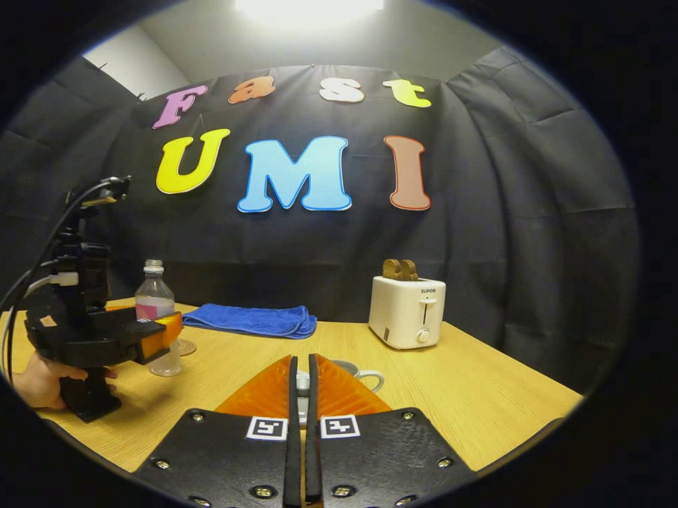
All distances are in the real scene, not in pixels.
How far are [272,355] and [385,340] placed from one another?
0.797 ft

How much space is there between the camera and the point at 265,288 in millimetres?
645

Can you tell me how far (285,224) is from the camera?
64.9cm

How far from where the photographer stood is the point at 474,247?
65.4 cm

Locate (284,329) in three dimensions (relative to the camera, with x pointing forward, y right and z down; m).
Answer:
(0.485, -0.121, 0.199)

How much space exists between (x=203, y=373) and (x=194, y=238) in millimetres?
532

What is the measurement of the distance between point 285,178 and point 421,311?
568 mm

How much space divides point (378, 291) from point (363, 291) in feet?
0.370

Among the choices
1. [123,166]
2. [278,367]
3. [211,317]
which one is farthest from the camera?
[123,166]

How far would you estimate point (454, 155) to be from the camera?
2.317 ft

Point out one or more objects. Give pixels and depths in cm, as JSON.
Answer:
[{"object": "round coaster", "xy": [186, 346], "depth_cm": 32.7}, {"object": "teapot lid", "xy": [302, 385], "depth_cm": 9.6}, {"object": "bottle", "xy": [156, 310], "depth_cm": 20.7}]

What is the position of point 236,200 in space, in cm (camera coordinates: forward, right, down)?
(64.3, -31.9, -19.6)

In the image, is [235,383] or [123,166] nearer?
[235,383]

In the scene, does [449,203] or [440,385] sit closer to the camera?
[440,385]

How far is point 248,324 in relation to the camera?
492 millimetres

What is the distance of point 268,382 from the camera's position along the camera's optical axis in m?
0.096

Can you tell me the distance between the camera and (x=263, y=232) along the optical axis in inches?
25.35

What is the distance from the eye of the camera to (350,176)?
0.674m
